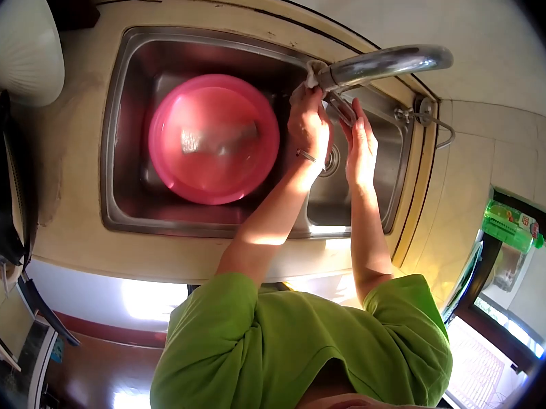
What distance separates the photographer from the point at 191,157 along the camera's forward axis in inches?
18.19

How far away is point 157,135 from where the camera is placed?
1.268 feet

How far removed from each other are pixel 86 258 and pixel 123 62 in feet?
1.22

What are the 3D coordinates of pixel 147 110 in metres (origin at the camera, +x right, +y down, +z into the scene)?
(-0.293, -0.224, 0.396)

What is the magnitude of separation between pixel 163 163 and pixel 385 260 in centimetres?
49.7

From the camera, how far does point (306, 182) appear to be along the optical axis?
0.32m

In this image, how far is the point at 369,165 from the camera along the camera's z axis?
29.0cm

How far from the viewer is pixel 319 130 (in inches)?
11.65

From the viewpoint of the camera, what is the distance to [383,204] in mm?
580

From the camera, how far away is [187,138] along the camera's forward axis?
1.449 ft

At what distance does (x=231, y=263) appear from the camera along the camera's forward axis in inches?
11.23

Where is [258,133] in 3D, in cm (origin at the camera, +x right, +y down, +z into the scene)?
(-3.3, -16.9, 48.4)

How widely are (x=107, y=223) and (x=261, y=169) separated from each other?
353 millimetres

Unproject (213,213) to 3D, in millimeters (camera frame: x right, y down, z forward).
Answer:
(-142, 22, 486)

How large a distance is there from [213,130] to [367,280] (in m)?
0.45

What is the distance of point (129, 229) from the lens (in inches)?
12.46
